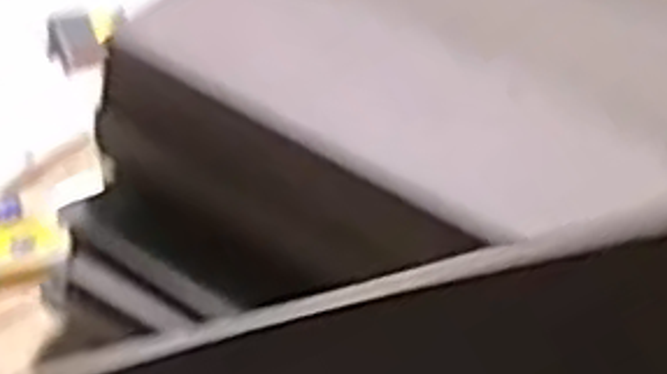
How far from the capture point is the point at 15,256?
88.3 cm

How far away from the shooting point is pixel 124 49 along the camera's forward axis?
2.543 feet

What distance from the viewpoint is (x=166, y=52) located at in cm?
76.3

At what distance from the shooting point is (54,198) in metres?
0.933

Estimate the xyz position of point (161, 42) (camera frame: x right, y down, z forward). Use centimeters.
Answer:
(-10.1, -8.5, 76.4)

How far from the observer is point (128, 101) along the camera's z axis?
2.605 feet

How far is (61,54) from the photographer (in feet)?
3.546

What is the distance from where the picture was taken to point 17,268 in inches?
34.69

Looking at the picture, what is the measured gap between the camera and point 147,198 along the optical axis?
2.710 feet

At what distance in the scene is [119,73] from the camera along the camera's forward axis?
787 millimetres

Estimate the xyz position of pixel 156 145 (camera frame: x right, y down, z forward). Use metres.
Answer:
(-0.109, -0.026, 0.803)
